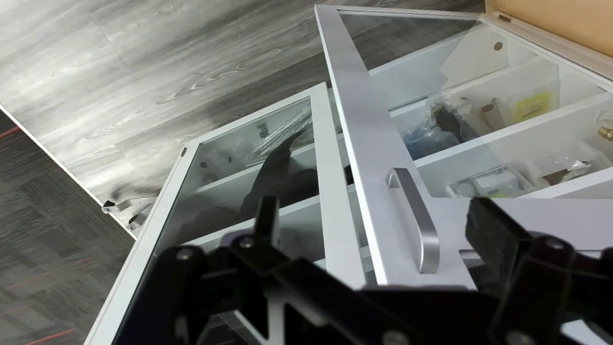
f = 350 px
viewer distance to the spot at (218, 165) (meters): 1.422
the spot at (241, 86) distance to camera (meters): 1.412
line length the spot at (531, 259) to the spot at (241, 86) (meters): 1.404
